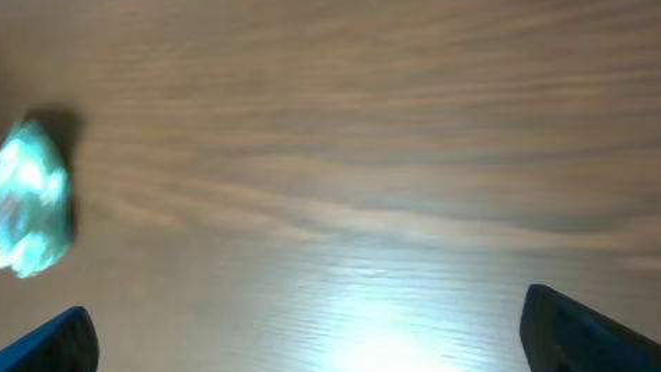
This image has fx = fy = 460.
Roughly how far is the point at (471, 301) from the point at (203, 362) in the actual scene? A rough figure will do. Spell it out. eight inches
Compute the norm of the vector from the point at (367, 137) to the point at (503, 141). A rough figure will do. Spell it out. three inches
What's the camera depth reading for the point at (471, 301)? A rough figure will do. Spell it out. ten inches
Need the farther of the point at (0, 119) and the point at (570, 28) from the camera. the point at (0, 119)
